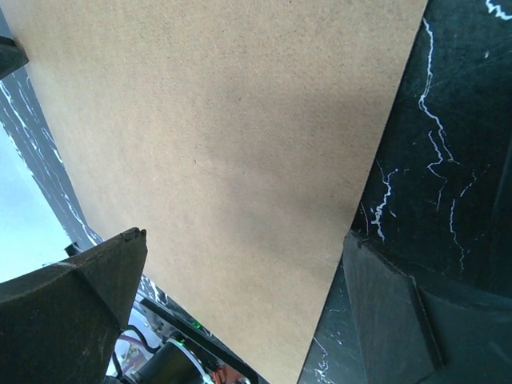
### What is the separation between the fingertips and the brown board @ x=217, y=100?
6.5 cm

